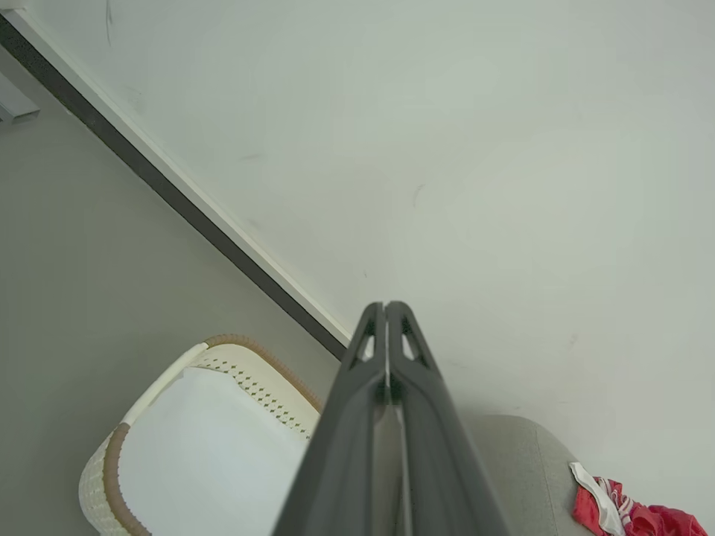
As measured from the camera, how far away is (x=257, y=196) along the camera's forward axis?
645 millimetres

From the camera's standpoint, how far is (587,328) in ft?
2.164

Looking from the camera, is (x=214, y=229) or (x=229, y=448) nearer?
(x=229, y=448)

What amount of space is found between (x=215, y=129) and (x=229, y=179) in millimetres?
82

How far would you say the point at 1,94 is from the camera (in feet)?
1.508

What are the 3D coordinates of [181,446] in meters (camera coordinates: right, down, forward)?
(-0.207, 0.210, 0.426)

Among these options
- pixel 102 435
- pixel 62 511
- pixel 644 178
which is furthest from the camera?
pixel 644 178

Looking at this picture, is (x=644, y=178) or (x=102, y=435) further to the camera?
(x=644, y=178)

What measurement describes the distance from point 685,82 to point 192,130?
0.706m

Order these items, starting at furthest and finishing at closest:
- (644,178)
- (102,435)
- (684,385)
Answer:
1. (684,385)
2. (644,178)
3. (102,435)

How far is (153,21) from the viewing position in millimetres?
527

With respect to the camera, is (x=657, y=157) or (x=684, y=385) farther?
(x=684, y=385)

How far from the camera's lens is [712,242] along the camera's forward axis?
1.745 feet

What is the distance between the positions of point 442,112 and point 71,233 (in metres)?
0.549

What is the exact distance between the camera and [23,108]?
1.551 ft

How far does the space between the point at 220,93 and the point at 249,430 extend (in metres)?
0.494

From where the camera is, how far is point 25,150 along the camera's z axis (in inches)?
20.86

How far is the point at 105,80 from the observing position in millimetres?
585

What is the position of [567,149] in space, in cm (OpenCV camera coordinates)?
(30.1, -17.1, 51.0)

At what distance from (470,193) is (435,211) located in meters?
0.061

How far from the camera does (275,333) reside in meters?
0.722

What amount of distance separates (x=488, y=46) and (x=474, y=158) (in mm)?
143

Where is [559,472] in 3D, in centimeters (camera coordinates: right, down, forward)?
(34.0, 34.4, 57.1)
